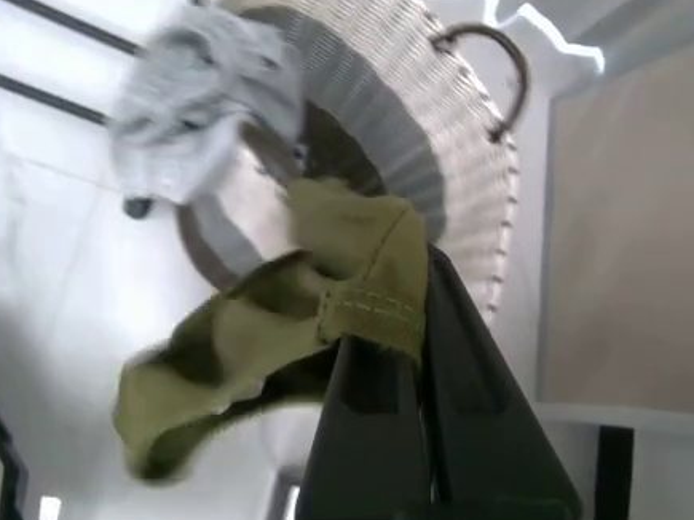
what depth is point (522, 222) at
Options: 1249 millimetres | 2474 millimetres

1249 millimetres

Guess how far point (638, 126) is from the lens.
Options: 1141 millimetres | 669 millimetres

1141 millimetres

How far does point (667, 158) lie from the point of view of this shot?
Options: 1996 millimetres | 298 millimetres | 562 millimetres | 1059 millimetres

1059 millimetres

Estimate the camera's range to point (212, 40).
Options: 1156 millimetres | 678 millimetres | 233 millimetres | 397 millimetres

397 millimetres

